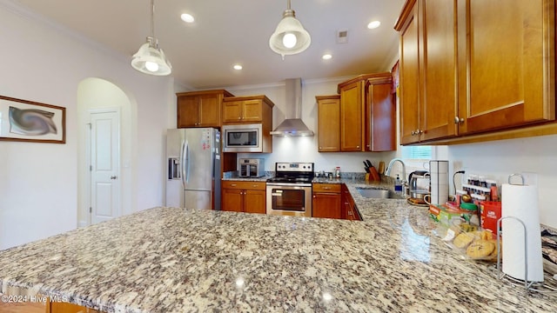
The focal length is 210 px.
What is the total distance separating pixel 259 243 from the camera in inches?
32.9

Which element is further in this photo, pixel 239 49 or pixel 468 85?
pixel 239 49

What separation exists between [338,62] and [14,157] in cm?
385

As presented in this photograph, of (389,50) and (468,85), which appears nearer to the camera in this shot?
(468,85)

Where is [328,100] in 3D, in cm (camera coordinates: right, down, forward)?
(84, -94, 348)

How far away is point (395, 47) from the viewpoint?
2625 mm

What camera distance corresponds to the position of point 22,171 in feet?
6.51

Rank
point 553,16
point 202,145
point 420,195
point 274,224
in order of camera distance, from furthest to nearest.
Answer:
point 202,145
point 420,195
point 274,224
point 553,16

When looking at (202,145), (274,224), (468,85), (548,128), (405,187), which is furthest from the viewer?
(202,145)

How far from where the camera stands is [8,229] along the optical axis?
6.24ft

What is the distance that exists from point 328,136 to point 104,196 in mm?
4014

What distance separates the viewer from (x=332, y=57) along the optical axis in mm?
3002

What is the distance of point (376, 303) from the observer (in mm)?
488

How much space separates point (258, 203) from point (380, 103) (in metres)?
2.35

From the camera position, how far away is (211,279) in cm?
58

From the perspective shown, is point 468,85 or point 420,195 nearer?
point 468,85

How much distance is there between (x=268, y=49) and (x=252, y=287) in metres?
2.83

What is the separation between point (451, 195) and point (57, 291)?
2.04m

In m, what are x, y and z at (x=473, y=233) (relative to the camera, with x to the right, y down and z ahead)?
(0.76, 0.30, 0.81)

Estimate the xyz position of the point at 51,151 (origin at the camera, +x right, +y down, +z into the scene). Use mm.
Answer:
(-2406, -51, 2209)

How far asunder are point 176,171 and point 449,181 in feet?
11.7

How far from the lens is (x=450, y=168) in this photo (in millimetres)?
1562

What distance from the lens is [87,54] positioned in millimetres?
2547
